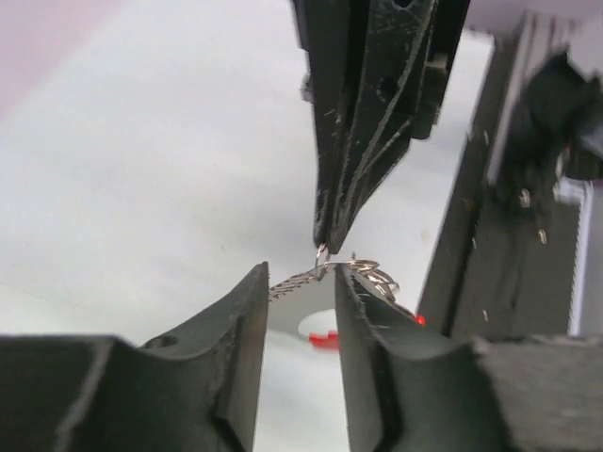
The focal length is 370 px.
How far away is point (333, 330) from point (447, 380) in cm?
38.3

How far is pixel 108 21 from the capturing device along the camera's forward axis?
2.285ft

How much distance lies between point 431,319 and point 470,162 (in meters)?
0.24

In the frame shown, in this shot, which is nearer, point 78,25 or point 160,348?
point 160,348

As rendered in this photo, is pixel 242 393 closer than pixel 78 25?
Yes

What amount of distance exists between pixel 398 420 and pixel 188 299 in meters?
0.41

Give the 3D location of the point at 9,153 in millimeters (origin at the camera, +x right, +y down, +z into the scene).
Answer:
(-451, -116, 557)

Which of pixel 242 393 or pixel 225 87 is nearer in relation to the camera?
pixel 242 393

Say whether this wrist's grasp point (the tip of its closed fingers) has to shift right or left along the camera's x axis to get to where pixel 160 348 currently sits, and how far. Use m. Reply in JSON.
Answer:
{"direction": "left", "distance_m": 0.026}

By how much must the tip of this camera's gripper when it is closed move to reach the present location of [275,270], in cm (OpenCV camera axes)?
(-3.4, 3.3, 30.1)

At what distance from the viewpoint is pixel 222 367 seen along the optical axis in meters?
0.08

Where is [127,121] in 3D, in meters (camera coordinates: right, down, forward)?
(-0.279, -0.169, 0.576)

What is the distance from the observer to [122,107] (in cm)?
59.1

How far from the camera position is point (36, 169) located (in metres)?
0.54

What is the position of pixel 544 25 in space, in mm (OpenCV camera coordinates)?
(416, -353, 633)

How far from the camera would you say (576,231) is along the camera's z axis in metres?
0.45

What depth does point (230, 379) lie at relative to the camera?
0.270 ft

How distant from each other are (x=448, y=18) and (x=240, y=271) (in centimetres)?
35.5

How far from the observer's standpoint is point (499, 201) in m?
0.47

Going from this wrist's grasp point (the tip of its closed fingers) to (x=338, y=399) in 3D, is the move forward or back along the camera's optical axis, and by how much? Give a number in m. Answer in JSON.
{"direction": "forward", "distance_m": 0.232}

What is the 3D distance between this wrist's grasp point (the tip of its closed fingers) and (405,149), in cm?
9.5

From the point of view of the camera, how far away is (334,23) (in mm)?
146

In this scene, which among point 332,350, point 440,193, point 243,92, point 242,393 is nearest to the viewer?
point 242,393

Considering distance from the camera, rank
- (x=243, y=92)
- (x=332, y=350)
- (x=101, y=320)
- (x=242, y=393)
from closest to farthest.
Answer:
(x=242, y=393) → (x=332, y=350) → (x=101, y=320) → (x=243, y=92)

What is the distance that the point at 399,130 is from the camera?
0.615 ft

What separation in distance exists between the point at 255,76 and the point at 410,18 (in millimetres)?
519
